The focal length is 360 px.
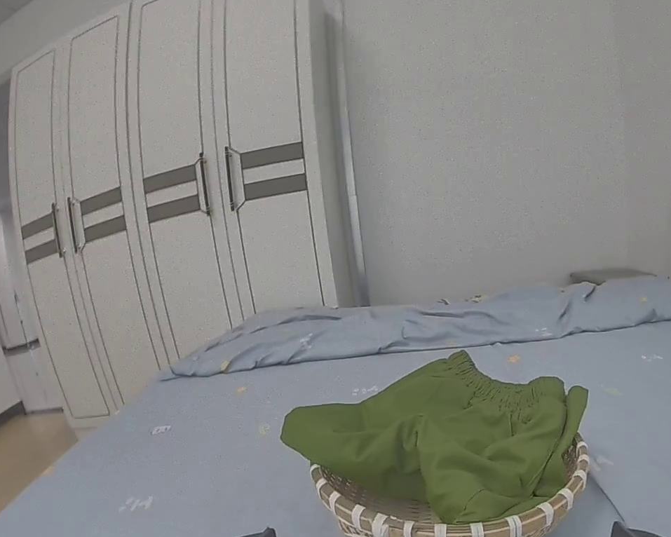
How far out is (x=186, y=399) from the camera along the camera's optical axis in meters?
0.82

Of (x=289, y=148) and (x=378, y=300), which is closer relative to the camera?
(x=289, y=148)

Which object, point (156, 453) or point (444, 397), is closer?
point (444, 397)

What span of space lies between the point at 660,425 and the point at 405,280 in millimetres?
1600

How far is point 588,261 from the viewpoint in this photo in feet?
5.67

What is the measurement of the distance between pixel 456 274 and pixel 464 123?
0.80 m

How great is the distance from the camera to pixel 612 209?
1.69m

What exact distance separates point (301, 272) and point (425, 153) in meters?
0.92

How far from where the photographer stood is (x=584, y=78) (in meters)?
1.66

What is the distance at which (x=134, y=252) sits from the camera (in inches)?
61.98

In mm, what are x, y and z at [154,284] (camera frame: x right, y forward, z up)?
(-780, 1575, -44)

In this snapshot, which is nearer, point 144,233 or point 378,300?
point 144,233

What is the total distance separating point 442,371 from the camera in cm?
40.9

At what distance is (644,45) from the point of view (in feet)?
4.41

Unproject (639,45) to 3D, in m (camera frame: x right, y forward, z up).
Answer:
(1.448, 1.393, 1.301)

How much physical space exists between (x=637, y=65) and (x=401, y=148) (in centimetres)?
136.2

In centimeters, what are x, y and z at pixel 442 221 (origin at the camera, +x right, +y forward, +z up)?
(53.9, 186.3, 25.4)

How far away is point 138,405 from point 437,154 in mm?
1675

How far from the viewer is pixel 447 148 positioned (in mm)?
1828

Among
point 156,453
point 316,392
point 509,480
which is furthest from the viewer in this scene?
point 316,392

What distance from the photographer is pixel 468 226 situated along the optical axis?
1841mm

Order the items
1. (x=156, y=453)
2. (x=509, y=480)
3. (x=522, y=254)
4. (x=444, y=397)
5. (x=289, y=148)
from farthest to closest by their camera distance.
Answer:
(x=522, y=254), (x=289, y=148), (x=156, y=453), (x=444, y=397), (x=509, y=480)

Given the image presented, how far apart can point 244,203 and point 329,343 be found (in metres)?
0.78
